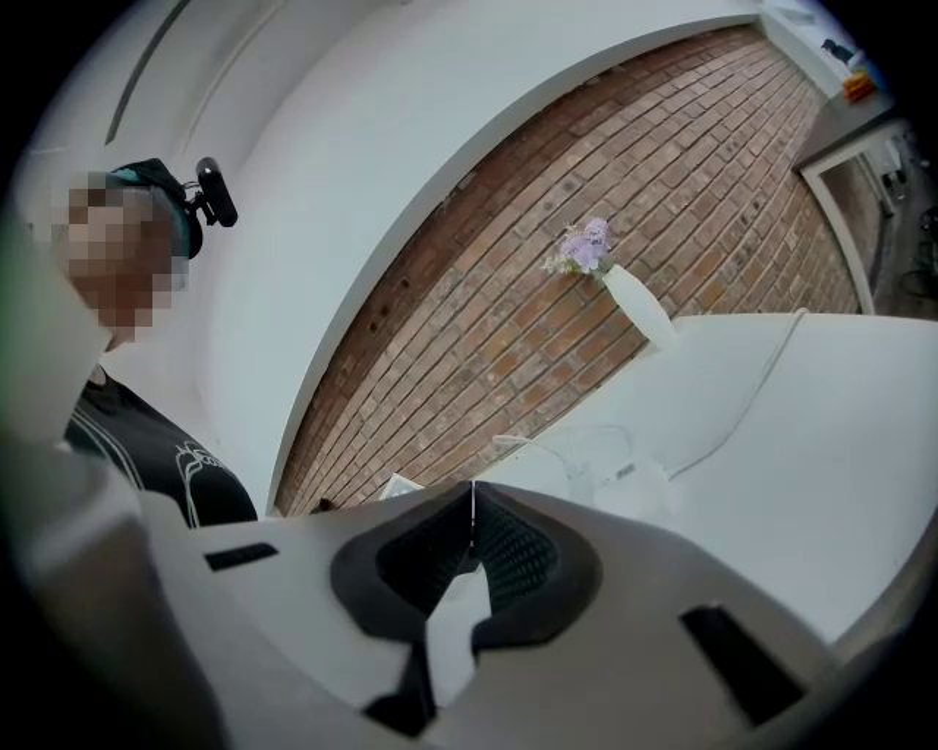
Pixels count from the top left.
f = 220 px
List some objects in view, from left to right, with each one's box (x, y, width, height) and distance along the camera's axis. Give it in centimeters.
purple flower: [561, 234, 46, 38]; 38.8 cm
purple flower: [583, 218, 25, 32]; 36.9 cm
white vase: [602, 265, 75, 85]; 40.0 cm

